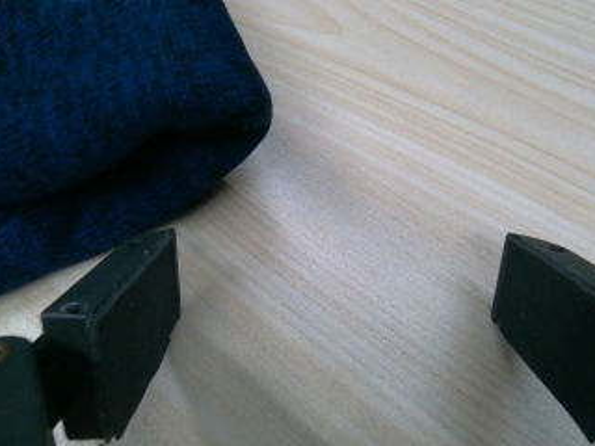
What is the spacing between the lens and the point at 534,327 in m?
0.08

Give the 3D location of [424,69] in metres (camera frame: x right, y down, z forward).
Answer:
(0.047, -0.057, 0.149)

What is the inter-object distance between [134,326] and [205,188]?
60mm

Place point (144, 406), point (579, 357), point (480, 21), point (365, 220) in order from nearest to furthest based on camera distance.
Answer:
1. point (579, 357)
2. point (144, 406)
3. point (365, 220)
4. point (480, 21)

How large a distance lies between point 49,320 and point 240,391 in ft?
0.17

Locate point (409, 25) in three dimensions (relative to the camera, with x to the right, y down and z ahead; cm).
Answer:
(4.5, -7.9, 16.1)

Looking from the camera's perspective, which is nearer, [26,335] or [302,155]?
[26,335]

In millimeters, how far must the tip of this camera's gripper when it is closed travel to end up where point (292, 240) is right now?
11

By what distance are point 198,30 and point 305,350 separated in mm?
88

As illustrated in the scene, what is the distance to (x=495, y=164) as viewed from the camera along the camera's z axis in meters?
0.13

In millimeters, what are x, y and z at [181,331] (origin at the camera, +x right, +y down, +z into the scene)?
(-30, 28, 105)

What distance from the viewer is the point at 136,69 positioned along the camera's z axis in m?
0.10

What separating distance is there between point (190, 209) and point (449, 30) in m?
0.12

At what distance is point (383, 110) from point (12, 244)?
0.12 metres

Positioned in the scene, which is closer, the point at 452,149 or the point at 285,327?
the point at 285,327

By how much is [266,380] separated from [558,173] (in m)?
0.11

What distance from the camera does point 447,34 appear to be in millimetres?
158

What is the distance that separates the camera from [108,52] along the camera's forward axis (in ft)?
0.36

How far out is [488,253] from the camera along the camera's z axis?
0.375 ft

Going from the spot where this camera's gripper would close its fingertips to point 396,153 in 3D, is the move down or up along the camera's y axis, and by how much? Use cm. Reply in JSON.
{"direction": "up", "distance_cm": 2.9}

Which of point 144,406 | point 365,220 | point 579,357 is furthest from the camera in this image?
point 365,220

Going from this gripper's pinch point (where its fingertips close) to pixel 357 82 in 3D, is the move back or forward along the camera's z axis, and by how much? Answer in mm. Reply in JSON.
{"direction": "forward", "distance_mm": 34}

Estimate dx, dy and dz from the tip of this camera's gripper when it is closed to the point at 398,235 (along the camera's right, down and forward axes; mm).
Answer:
(21, -3, 5)

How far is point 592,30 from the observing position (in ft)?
0.52

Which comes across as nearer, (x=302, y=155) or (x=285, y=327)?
(x=285, y=327)

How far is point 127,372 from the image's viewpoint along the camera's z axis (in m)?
0.07

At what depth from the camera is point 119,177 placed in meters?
0.12
